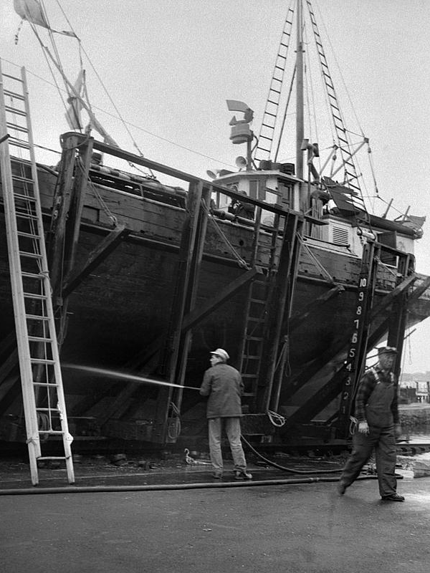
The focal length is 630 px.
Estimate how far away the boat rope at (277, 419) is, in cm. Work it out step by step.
Edges: (267, 413), (285, 423)
Real size ≈ 32.0 cm
Apparent size = sqrt((285 - 267)^2 + (423 - 413)^2) = 21 px
Distance = focal length * real size / apparent size = 630 * 32.0 / 21 = 960.0 cm
